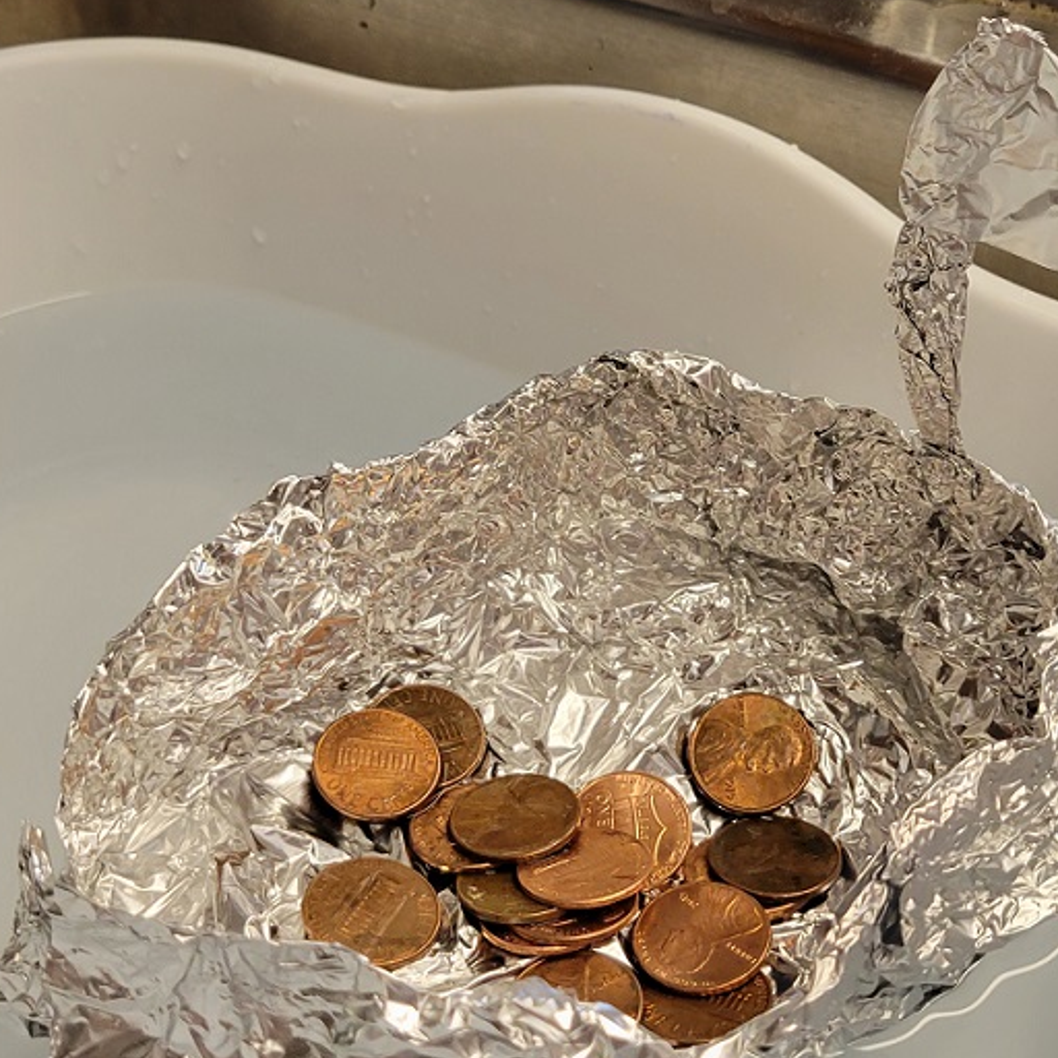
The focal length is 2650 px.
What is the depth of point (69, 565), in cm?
43.6
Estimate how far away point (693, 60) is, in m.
0.449
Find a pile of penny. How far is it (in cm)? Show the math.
Pixel: (579, 858)
Edge pixels: (321, 798), (827, 889)
Size in the image = √((827 - 321)² + (889 - 798)²) = 514 px
Actual size ≈ 7.5 cm
Distance = focal length × actual size / size in the image = 2650 × 7.5 / 514 = 38.7 cm
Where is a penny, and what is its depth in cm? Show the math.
Pixel: (561, 932)
Edge pixels: (488, 943), (637, 916)
Size in the image = √((637 - 488)² + (943 - 916)²) = 151 px
Actual size ≈ 2.1 cm
Distance = focal length × actual size / size in the image = 2650 × 2.1 / 151 = 36.9 cm
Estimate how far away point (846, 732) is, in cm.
40.8
